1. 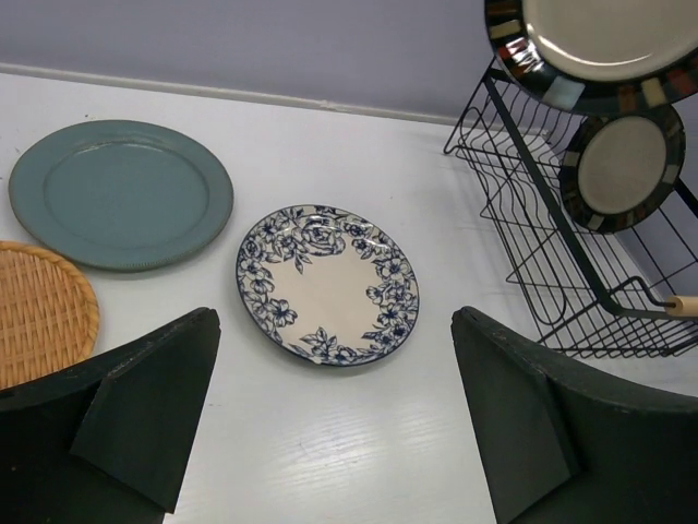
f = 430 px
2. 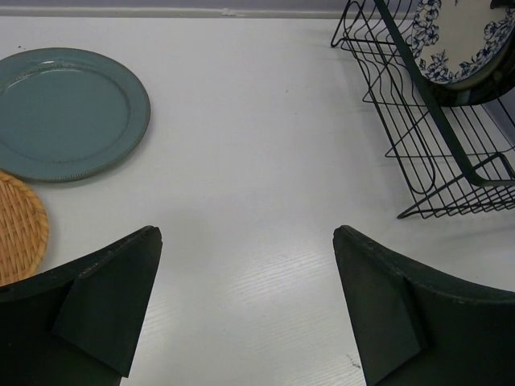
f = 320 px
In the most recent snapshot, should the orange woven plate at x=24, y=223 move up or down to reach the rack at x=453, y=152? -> up
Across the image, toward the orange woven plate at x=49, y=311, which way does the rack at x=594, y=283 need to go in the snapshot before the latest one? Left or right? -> left
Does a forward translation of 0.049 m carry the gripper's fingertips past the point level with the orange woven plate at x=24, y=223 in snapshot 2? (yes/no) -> no
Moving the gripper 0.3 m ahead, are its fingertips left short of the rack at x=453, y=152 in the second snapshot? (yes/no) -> no
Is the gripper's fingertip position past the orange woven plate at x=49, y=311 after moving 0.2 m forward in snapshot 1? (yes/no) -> yes
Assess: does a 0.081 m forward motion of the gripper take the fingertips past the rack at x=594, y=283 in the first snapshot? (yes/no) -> no
